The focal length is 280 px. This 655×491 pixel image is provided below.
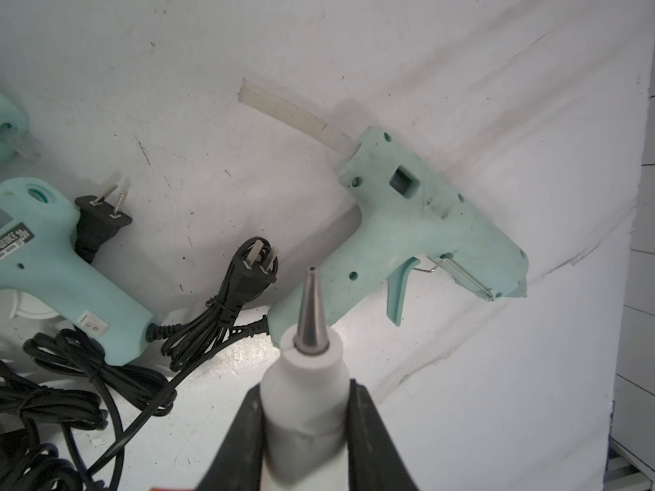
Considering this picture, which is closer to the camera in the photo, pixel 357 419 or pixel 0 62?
pixel 357 419

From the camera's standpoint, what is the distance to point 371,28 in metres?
0.178

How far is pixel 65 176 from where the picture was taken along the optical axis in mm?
152

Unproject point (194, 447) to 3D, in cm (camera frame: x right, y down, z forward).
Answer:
(-10.3, 14.5, 20.4)

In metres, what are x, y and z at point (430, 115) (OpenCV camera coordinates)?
(0.071, -0.085, 0.198)

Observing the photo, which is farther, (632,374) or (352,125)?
(632,374)

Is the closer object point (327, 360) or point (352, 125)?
point (327, 360)

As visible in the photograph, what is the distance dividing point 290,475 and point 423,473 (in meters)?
0.246

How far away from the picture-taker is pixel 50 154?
0.149m

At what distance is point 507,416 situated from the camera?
10.65 inches

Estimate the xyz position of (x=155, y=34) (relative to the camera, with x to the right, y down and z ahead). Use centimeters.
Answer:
(-10.0, -11.4, 15.2)

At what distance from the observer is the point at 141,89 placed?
154 millimetres

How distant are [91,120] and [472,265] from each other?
0.246 m

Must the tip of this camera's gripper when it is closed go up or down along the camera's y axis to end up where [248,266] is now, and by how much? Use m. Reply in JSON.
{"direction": "up", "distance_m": 0.040}

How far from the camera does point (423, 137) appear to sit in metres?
0.200

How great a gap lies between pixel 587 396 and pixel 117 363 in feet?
1.348

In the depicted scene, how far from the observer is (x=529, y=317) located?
25.4 cm

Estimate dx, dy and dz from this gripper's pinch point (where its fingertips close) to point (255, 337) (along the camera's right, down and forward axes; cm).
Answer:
(-4.8, 1.2, 10.4)

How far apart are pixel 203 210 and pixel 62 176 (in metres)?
0.081

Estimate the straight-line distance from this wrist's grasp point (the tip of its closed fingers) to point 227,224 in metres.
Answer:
0.121

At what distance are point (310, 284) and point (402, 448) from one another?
0.775ft

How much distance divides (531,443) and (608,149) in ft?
0.849

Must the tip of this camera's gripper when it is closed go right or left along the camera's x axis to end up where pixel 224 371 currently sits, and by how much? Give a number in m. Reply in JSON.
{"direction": "left", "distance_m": 0.070}

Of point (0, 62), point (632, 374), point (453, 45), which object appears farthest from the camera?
point (632, 374)

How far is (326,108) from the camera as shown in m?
0.181

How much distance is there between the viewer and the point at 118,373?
0.161 m

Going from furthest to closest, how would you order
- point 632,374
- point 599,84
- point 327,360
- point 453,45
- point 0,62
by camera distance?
point 632,374 > point 599,84 > point 453,45 > point 0,62 > point 327,360
